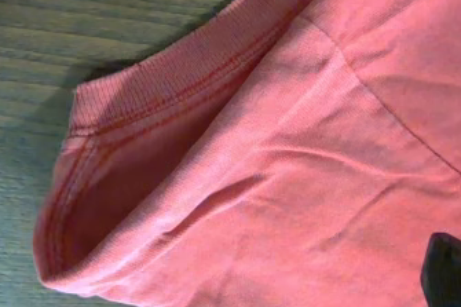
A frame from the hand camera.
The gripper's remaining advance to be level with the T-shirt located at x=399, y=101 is 8 cm.
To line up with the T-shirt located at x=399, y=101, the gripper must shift right.
